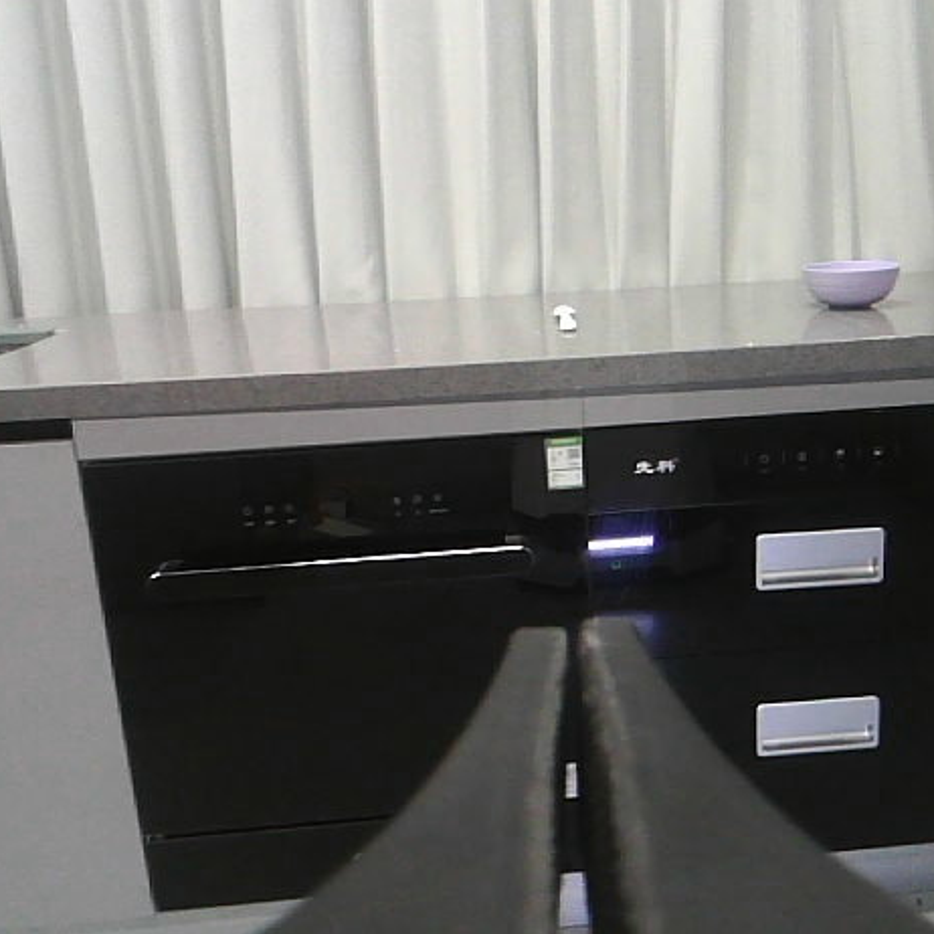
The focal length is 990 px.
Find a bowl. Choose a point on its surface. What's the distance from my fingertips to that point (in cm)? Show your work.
Where the fingertips would meet: at (567, 686), depth ≈ 12.0 cm
Bowl: at (852, 284), depth ≈ 136.6 cm
Forward = object depth - fingertip depth = 136.6 - 12.0 = 124.6 cm
Right of the fingertips ≈ 39.1 cm
Down from the fingertips ≈ -24.0 cm
Straight-line distance = sqrt(forward^2 + right^2 + down^2) = sqrt(124.6^2 + 39.1^2 + (-24.0)^2) = 132.8 cm
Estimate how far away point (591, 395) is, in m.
1.183
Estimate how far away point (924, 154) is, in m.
1.756
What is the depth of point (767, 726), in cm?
132.4
